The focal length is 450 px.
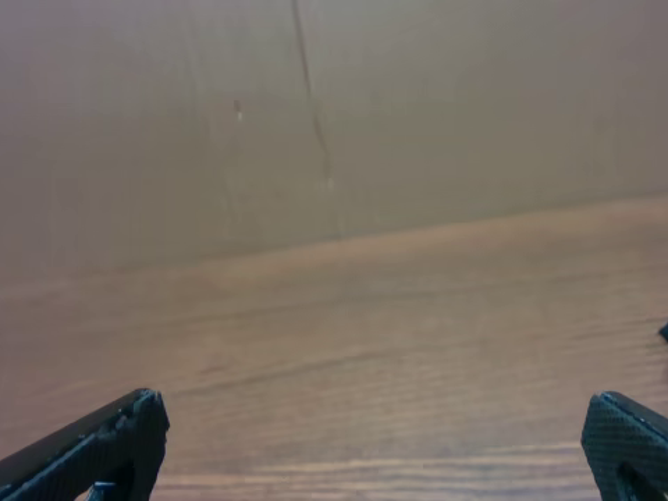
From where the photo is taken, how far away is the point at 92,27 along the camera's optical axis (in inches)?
22.93

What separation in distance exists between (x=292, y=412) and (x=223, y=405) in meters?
0.070

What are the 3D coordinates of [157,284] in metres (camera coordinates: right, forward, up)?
(-0.248, 0.665, -0.049)

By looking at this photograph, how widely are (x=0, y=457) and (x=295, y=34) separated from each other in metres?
0.530

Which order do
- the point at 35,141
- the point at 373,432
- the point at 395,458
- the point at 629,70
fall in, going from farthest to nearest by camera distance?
the point at 35,141 > the point at 629,70 > the point at 373,432 > the point at 395,458

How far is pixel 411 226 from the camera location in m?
0.650

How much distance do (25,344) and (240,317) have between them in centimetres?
28.5

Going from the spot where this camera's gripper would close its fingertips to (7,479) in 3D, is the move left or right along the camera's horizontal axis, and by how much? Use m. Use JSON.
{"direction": "left", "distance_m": 0.050}

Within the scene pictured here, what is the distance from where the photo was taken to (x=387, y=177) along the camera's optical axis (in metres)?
0.622

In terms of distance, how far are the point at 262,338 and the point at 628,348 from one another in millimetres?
350

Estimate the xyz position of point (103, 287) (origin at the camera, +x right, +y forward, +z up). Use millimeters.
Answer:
(-337, 696, -54)

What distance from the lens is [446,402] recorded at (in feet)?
1.168

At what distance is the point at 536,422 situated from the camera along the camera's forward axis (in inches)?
12.55

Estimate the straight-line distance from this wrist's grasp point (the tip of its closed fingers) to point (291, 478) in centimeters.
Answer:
27.4

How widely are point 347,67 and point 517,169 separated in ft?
0.863

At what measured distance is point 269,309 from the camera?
542 mm

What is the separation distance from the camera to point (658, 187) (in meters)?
0.582

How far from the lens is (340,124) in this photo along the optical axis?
0.599m

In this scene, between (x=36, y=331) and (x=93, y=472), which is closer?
(x=93, y=472)

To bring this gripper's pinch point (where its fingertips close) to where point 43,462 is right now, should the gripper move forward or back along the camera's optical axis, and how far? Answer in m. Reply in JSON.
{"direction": "back", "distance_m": 0.028}

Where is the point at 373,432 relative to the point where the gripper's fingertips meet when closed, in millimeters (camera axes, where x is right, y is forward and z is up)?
(23, 255, -107)

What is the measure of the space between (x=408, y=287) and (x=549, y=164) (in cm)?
27.0

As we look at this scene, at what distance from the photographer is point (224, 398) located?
422 millimetres

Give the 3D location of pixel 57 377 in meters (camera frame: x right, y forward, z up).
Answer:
(-0.298, 0.516, -0.138)

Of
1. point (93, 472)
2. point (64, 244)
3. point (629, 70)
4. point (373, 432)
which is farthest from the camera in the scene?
point (64, 244)

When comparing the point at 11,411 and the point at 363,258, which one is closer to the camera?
the point at 11,411

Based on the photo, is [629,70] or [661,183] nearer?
[629,70]
